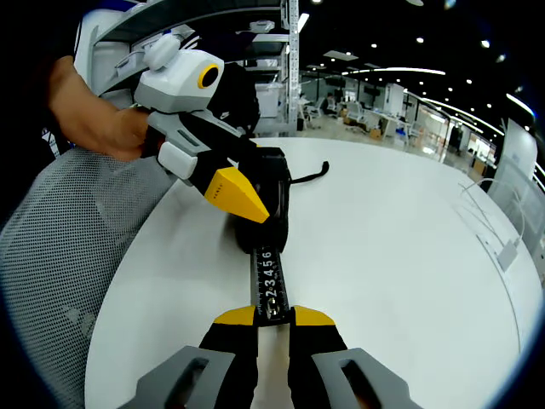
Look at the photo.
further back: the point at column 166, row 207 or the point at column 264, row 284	The point at column 166, row 207
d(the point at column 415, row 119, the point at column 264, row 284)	225 in
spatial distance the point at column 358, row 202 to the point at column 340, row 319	7 in
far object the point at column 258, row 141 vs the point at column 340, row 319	The point at column 258, row 141
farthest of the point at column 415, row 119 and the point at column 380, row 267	The point at column 415, row 119
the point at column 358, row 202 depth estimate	10 in
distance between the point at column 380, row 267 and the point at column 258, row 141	18 in
